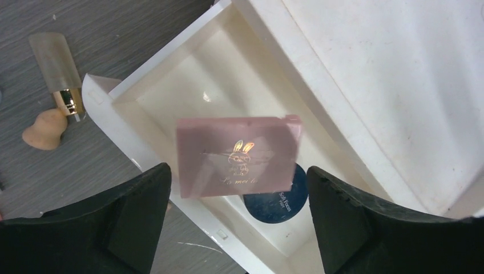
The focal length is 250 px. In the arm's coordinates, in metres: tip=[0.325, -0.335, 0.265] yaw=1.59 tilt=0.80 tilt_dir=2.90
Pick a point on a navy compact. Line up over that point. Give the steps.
Navy compact: pixel (273, 208)
Where the gripper would land: (237, 168)
Gap right in the image ≈ 0.048 m
Gap up in the image ≈ -0.054 m
Image right, in the arm's axes = (cos(yaw), sin(yaw)) = (cos(1.59), sin(1.59)) = (-0.019, 1.000)
Image up, in the arm's axes = (-sin(yaw), cos(yaw)) = (-1.000, -0.019)
Move = gap right × image right + gap up × image up = 0.048 × (-0.019, 1.000) + (-0.054) × (-1.000, -0.019) = (0.053, 0.049) m
New position = tip + move = (0.325, -0.335) + (0.053, 0.049) = (0.378, -0.286) m
Length of the move = √(0.053² + 0.049²) = 0.072 m
Lined up already (within 0.02 m)? 0.072 ≥ 0.02, so no
